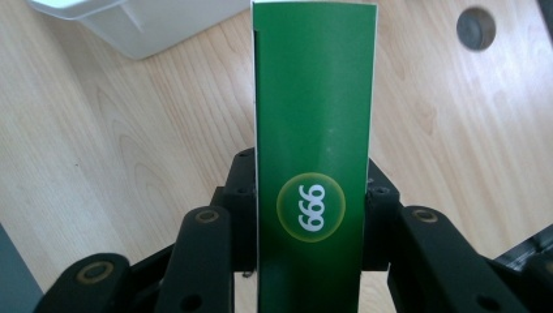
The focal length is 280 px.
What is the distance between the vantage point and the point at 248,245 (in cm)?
8.2

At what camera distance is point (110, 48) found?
0.256 m

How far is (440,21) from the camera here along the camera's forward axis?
304mm

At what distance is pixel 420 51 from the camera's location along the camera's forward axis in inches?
11.90

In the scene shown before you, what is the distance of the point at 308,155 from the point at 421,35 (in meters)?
0.303

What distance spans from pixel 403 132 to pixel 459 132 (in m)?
0.069

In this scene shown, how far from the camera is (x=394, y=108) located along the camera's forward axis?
30.0 centimetres

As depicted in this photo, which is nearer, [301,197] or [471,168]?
[301,197]

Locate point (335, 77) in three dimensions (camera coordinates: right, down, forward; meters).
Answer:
(0.014, -0.019, 0.068)

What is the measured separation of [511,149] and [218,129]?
332 mm

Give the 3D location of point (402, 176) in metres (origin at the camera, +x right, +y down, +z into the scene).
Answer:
(0.136, 0.022, 0.305)

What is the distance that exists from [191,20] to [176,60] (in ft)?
0.130

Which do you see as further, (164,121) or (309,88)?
(164,121)

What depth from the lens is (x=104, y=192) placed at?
26.0 cm

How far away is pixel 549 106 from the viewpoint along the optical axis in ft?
1.082

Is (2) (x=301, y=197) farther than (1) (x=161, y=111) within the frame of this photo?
No

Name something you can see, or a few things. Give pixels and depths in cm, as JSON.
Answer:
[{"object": "carton", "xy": [313, 157], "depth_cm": 7.1}, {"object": "bin", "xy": [140, 22], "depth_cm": 25.7}, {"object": "small dark round disc", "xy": [475, 28], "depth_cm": 31.2}]

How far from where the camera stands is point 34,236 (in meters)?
0.253
